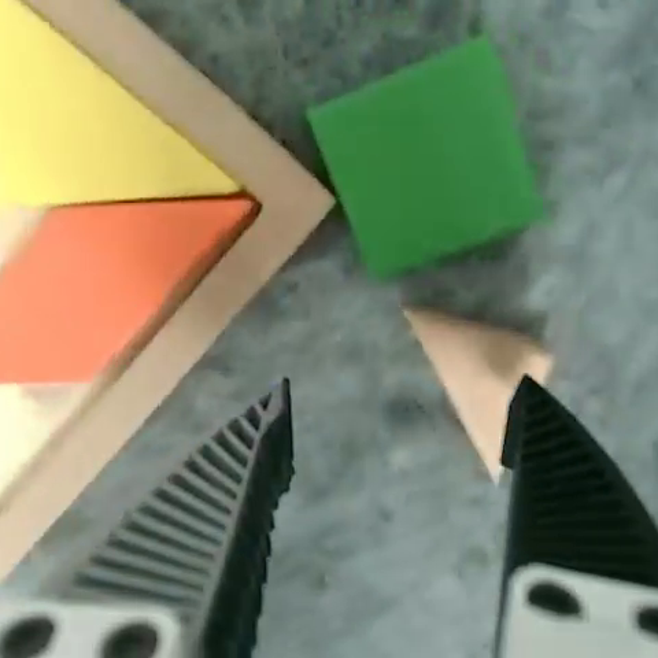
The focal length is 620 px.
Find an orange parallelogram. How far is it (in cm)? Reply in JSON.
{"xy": [98, 281], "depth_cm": 11.8}
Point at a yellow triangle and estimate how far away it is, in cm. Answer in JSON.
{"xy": [43, 124], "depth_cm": 10.8}
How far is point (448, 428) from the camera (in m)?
0.141
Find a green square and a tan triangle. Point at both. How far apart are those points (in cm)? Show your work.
Green square: pixel (428, 154), depth ~ 11.3 cm
Tan triangle: pixel (480, 377), depth ~ 13.6 cm
Difference in the image plane ~ 4.5 cm
Depth difference = 13.6 - 11.3 = 2.3 cm
Total distance = sqrt(difference in the image plane**2 + depth difference**2) = sqrt(4.5**2 + 2.3**2) = 5.1 cm
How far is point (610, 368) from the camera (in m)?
0.139
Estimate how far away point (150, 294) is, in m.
0.120
